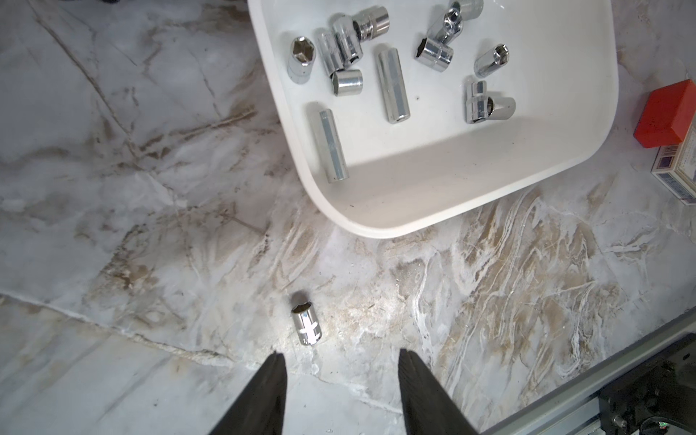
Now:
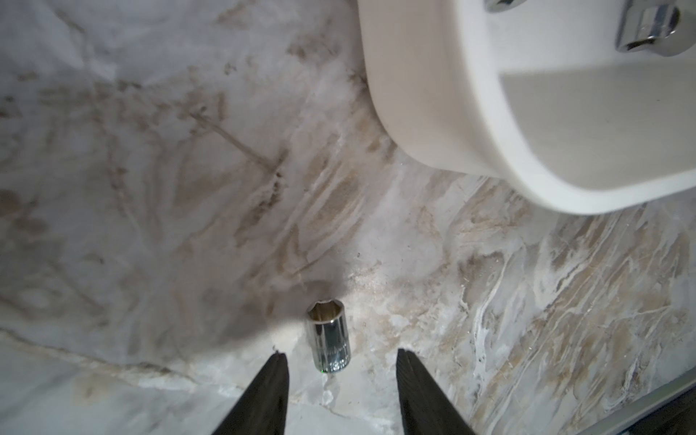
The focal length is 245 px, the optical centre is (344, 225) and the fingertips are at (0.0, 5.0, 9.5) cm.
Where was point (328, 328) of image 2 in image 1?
[304, 314]
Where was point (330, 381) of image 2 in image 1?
[315, 357]
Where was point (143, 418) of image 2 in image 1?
[205, 385]
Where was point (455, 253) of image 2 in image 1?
[386, 264]
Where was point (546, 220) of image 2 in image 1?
[450, 233]
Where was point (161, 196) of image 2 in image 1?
[208, 256]
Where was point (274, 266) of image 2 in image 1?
[271, 286]
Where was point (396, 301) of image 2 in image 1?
[351, 299]
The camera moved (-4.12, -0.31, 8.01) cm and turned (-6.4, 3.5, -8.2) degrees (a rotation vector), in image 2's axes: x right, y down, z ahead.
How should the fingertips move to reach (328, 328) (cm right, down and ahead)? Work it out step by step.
Same point in image 1: (304, 314)
Lens distortion: small
With the camera's turn undone = (304, 314) rotated by (6.4, -3.5, 8.2) degrees = (280, 278)
Parallax in y = 278 - 328 = -50 px
Pixels from centre = 278 - 225 = 53 px
Depth = (focal length · move down - pixels from centre · move ahead) / parallax = (245 · (-0.31) - 53 · 8.01) / (-50) = (-75.95 - 424.53) / (-50) = -500.48 / (-50) = 10.0 cm
Right of the camera ≈ -0.6 cm
Down from the camera ≈ 3.9 cm
Offset = (right, down, depth) - fingertips = (-0.6, 3.9, 10.0) - (0.0, 5.0, 9.5) = (-0.6, -1.1, 0.5) cm
Would closing now pinch that exact spot? maybe
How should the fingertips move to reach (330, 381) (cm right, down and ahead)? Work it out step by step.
Same point in image 1: (315, 357)
Lens distortion: small
With the camera's turn undone = (315, 357) rotated by (6.4, -3.5, 8.2) degrees = (286, 319)
Parallax in y = 319 - 381 = -62 px
Pixels from centre = 319 - 225 = 94 px
Depth = (focal length · move down - pixels from centre · move ahead) / parallax = (245 · (-0.31) - 94 · 8.01) / (-62) = (-75.95 - 752.94) / (-62) = -828.89 / (-62) = 13.4 cm
Right of the camera ≈ -0.7 cm
Down from the camera ≈ 8.0 cm
Offset = (right, down, depth) - fingertips = (-0.7, 8.0, 13.4) - (0.0, 5.0, 9.5) = (-0.7, 3.0, 3.9) cm
Would closing now pinch that exact spot? no
